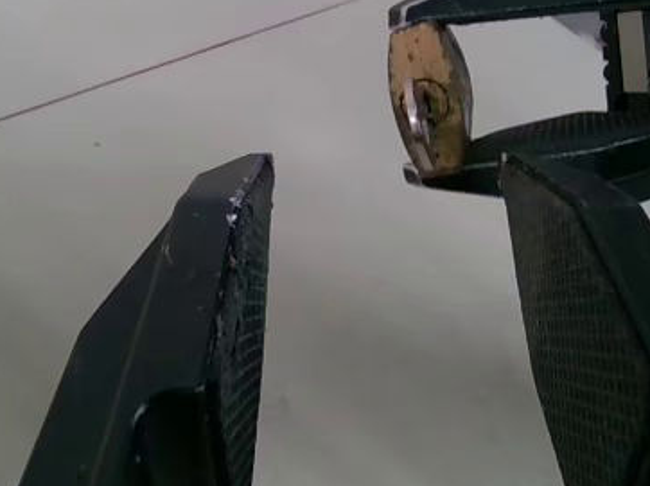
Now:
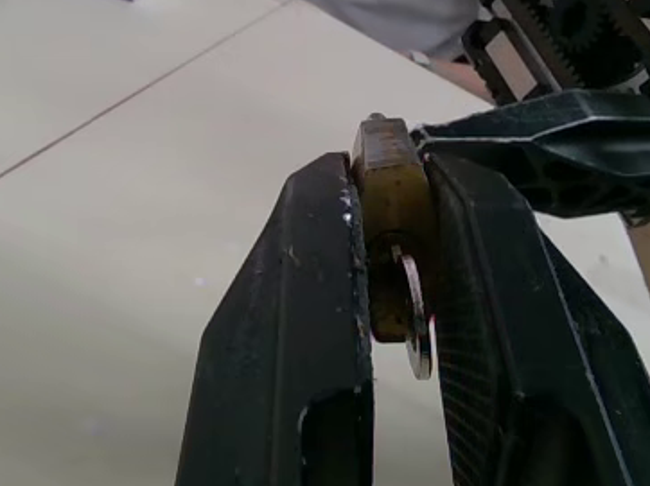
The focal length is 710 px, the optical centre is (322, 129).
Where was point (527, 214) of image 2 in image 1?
on the gripper
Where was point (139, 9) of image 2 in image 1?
out of view
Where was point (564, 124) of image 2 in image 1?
on the gripper
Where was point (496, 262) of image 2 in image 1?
on the gripper
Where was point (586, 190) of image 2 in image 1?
on the gripper
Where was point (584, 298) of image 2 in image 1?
on the gripper
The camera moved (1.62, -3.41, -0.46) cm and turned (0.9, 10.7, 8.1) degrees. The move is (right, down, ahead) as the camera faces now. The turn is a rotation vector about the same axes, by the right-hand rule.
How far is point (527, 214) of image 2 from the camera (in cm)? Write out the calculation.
Match in image 1: it moves with the camera, so can't triangulate
Estimated depth ≈ 7.7 cm
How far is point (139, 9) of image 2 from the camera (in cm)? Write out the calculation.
Match in image 1: out of view, so can't triangulate
Estimated depth ≈ 53.8 cm
